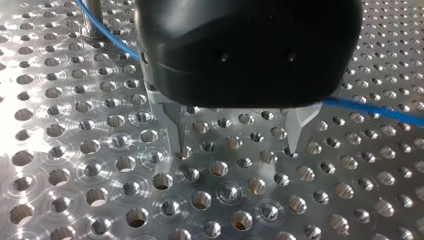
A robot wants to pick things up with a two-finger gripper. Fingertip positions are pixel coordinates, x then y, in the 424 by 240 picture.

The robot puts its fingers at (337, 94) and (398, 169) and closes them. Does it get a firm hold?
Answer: Yes

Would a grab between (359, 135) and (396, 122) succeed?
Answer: No

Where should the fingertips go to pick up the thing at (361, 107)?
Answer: [[343, 108], [376, 151]]

